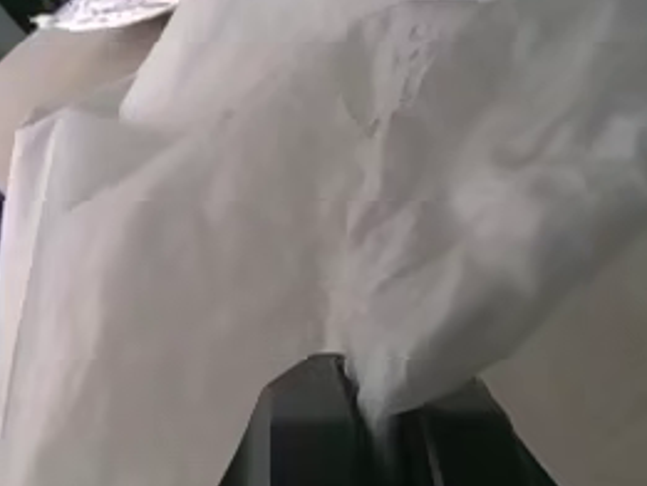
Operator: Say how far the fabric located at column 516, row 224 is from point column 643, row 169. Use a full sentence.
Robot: The estimated distance from point column 643, row 169 to the fabric located at column 516, row 224 is 0.011 m.
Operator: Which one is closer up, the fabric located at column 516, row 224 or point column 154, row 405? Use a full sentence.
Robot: In the depth comparison of the fabric located at column 516, row 224 and point column 154, row 405, the closer one is the fabric located at column 516, row 224.
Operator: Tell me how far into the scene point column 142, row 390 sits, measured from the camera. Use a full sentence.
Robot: Looking through the camera, point column 142, row 390 is about 0.131 m away.
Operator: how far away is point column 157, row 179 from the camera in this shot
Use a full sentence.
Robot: Relative to the camera, point column 157, row 179 sits at a depth of 0.151 m.
